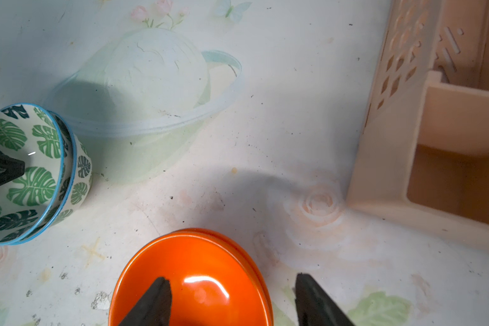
Relative to the gripper, how far over to the left or right is the beige file organizer at (x=462, y=130)?

I need to move sideways to line up with the beige file organizer at (x=462, y=130), and the move is 0.157 metres right.

How far does the camera sit from the beige file organizer at (x=462, y=130)?

Relative to the camera, the beige file organizer at (x=462, y=130) sits at a depth of 0.141 metres.

What's the vertical misalignment between the gripper heading and the beige file organizer at (x=462, y=130), seen in the wrist cam?

Relative to where the jaws point in the wrist view, the beige file organizer at (x=462, y=130) is 0.041 metres up.

